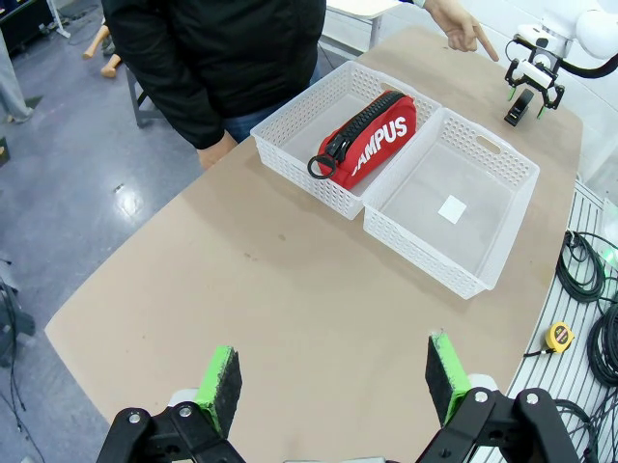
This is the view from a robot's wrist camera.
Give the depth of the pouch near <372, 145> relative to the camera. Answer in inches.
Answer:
21.3 in.
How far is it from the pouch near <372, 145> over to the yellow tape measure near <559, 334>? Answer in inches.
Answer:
20.8 in.
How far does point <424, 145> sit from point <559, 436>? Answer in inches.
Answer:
22.6 in.
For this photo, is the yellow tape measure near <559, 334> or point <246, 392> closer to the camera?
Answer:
Point <246, 392>.
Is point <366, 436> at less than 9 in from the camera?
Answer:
No.
